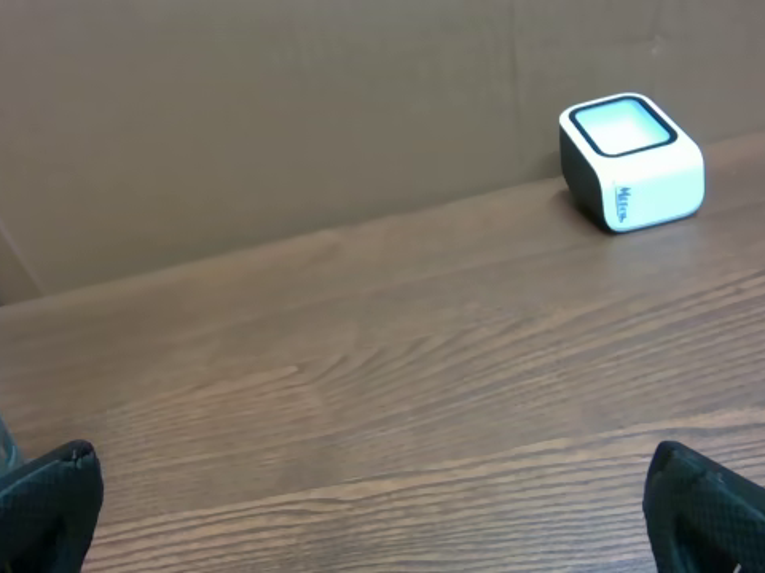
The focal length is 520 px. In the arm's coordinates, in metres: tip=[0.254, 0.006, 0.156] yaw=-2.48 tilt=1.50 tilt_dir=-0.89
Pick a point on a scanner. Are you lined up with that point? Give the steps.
Scanner: pixel (631, 163)
Going straight down, the gripper lands: below the picture
Gap right in the picture ~ 0.210 m
Gap up in the picture ~ 0.365 m
Picture right, in the arm's axes = (cos(yaw), sin(yaw)) = (cos(-2.48), sin(-2.48)) = (-0.789, -0.614)
Picture up, in the arm's axes = (-sin(yaw), cos(yaw)) = (0.614, -0.789)
Move = gap right * picture right + gap up * picture up = 0.210 * (-0.789, -0.614) + 0.365 * (0.614, -0.789) = (0.058, -0.417) m
Goal = tip + move = (0.254, 0.006) + (0.058, -0.417) = (0.312, -0.411) m
Length of the move = sqrt(0.058**2 + (-0.417)**2) = 0.421 m
Lined up (within 0.02 m)? 0.421 >= 0.02, so no
